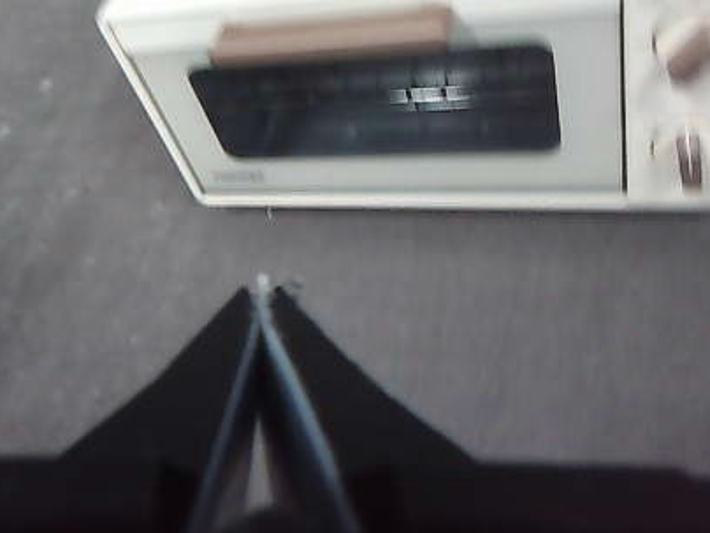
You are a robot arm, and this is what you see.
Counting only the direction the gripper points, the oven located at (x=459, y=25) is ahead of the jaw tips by 12.0 inches.
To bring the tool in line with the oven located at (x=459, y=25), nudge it right.
